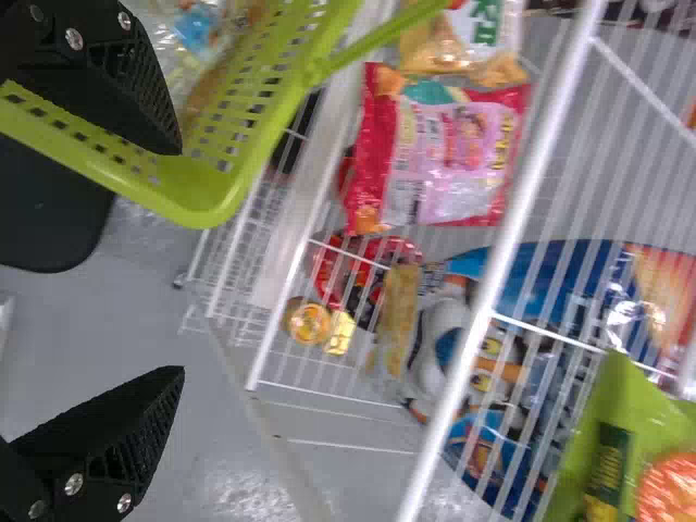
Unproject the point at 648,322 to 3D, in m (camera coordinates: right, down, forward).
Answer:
(0.248, 0.054, 0.356)

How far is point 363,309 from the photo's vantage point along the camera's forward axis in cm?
58.7

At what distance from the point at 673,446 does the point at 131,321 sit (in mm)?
1051

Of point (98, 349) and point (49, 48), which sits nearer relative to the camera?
point (49, 48)

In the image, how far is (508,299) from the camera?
402mm

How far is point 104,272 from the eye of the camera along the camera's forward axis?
0.986m

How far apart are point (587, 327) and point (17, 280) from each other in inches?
42.88

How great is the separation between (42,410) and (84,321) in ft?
0.754

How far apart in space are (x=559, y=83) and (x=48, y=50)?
0.227 metres

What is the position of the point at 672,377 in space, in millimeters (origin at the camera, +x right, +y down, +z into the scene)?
(269, 101, 358)

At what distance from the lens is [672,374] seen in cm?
35.7

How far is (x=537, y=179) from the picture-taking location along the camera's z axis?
235 mm

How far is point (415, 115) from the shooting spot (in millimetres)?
449

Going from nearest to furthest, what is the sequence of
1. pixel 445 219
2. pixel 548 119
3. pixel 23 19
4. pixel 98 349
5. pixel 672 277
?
pixel 23 19 → pixel 548 119 → pixel 672 277 → pixel 445 219 → pixel 98 349

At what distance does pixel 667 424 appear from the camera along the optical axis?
26.2cm

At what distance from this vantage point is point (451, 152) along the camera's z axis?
1.530 feet

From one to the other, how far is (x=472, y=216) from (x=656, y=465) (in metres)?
0.357

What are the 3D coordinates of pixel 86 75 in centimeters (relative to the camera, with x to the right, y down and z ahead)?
(-7.2, -4.9, 11.4)

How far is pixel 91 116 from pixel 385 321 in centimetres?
41.0

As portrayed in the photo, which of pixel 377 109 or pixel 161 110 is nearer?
pixel 161 110

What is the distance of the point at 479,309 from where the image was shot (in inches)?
9.10

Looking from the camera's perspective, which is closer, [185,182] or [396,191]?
[185,182]

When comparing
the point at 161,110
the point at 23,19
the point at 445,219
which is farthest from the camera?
the point at 445,219
